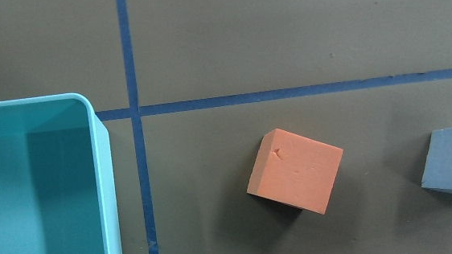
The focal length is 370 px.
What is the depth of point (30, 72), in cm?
37.1
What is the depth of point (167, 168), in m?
0.379
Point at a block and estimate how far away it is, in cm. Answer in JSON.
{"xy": [295, 166], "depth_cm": 32.6}
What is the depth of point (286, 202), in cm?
32.6
